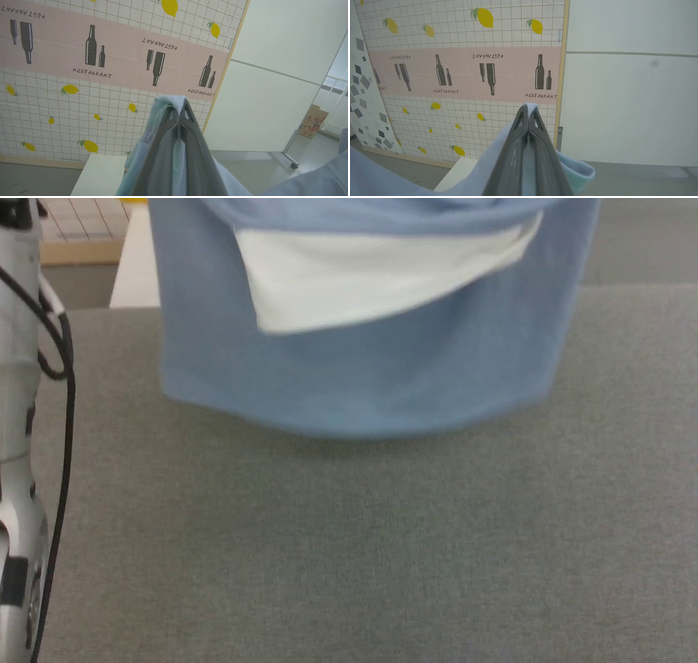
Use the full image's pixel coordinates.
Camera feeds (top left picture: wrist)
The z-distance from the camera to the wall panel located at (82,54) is 25.0 inches.
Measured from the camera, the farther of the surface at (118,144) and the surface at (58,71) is the surface at (118,144).
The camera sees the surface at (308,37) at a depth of 32.0 inches.
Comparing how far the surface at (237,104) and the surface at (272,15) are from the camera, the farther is the surface at (237,104).
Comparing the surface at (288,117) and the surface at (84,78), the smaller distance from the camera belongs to the surface at (84,78).
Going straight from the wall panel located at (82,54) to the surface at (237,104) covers 42.1 inches.
